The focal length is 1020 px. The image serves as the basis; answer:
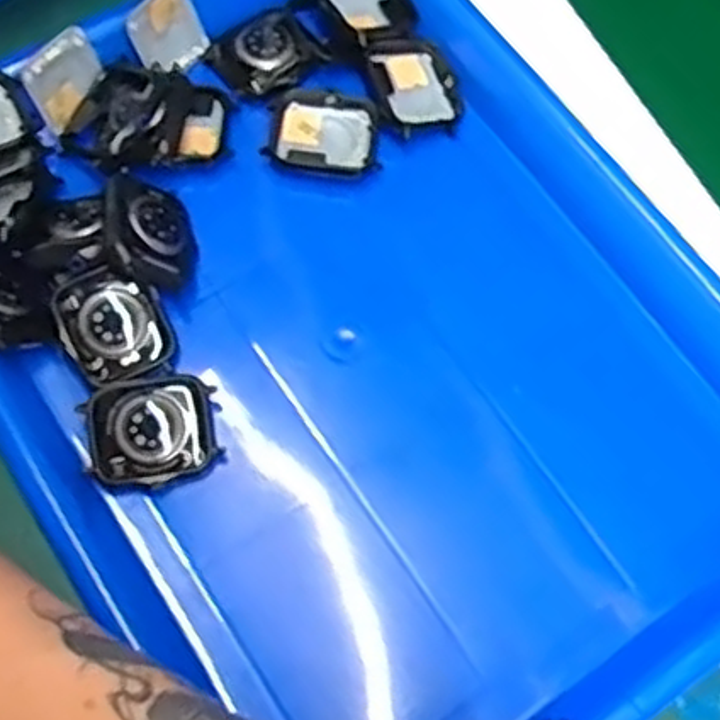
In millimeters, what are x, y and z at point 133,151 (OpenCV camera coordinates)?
(-87, -80, 391)

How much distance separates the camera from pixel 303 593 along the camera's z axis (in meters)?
0.357

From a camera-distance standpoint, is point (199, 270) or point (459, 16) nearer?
point (199, 270)

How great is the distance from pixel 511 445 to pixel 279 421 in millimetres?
88

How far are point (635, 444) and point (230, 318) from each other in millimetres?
161

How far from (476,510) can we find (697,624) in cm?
8.4

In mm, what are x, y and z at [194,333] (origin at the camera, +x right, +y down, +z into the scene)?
(-62, -10, 381)

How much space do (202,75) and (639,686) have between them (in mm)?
288

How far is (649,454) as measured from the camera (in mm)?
382

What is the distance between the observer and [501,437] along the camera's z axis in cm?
38.3

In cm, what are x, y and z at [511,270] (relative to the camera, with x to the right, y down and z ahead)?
(6.1, -3.6, 40.6)

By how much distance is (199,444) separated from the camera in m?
0.363

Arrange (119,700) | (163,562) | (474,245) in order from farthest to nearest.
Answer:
(474,245) → (163,562) → (119,700)

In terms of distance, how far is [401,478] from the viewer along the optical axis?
1.232ft

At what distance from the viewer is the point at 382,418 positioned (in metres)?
0.383

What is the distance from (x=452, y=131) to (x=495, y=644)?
20.6 centimetres

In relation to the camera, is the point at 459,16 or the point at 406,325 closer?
the point at 406,325

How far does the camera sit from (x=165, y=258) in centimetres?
38.1

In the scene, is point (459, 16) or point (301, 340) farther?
point (459, 16)

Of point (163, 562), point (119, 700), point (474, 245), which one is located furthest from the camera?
point (474, 245)

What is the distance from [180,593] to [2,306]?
0.393 ft

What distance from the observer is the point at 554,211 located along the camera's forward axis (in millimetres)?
418

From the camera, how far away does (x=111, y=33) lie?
41.2 centimetres
